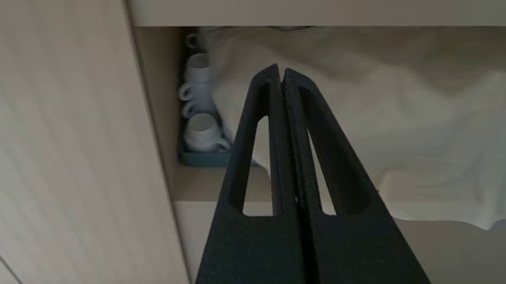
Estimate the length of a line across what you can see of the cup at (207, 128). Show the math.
Physical span ≈ 7.2 cm
Opposite edges: (207, 114), (207, 151)
Apparent span = 151 − 114 = 37 px
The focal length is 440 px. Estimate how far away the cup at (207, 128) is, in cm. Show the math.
Distance = focal length × physical span / apparent span = 440 × 7.2 / 37 = 85.6 cm
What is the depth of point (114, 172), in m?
0.738
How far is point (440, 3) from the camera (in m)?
0.525
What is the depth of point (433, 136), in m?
0.787
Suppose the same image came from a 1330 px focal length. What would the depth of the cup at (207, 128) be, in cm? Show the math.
Distance = focal length × physical span / apparent span = 1330 × 7.2 / 37 = 258.8 cm
